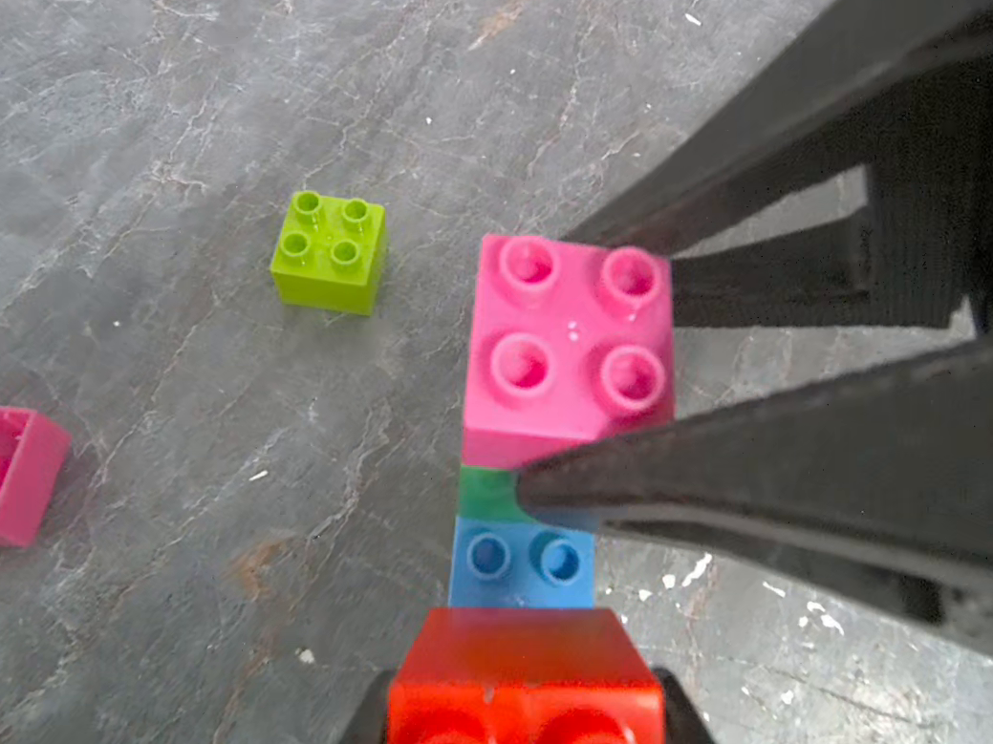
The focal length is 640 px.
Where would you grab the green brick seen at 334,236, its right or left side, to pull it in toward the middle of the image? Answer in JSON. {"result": "right"}
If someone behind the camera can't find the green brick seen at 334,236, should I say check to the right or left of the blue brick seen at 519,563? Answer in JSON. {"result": "left"}
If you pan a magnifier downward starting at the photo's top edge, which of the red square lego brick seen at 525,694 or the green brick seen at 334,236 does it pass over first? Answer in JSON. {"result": "the green brick"}
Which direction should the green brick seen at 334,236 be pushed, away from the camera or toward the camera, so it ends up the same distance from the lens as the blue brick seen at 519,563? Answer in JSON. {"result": "toward the camera"}
